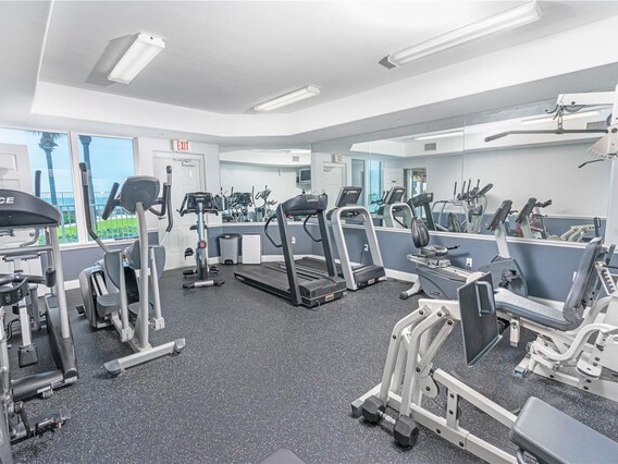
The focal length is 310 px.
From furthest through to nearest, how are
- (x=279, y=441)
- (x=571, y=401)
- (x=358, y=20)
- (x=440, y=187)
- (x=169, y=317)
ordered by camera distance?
(x=440, y=187), (x=169, y=317), (x=358, y=20), (x=571, y=401), (x=279, y=441)

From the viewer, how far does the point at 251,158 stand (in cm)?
836

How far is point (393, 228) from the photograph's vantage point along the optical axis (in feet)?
17.1

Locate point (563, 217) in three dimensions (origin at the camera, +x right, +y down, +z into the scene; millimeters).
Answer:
(3403, -197, 4246)

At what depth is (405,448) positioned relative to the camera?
1743mm

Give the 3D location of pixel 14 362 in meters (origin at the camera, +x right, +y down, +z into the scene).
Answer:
(-2.61, 1.15, 2.71)

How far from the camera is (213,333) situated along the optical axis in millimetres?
3229

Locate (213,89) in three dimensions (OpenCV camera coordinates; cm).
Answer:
(-129, -192, 419)

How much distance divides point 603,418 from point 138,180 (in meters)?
3.62

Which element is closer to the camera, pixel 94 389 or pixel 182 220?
pixel 94 389

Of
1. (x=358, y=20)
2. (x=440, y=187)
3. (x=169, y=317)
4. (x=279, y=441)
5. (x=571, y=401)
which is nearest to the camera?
(x=279, y=441)

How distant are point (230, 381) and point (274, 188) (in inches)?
294

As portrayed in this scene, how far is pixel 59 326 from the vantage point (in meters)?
2.90

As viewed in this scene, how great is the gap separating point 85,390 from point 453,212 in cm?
509

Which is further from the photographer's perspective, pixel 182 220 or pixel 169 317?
pixel 182 220

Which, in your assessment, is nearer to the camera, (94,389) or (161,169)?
(94,389)

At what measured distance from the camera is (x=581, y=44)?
9.10 feet

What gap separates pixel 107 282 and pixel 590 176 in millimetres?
5915

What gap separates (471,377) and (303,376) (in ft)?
4.25

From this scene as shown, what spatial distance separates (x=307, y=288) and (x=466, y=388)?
8.32 feet

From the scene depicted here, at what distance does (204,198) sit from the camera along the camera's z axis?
15.8 ft

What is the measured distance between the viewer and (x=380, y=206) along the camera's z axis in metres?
5.72

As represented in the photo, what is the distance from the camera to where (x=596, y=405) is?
211 cm
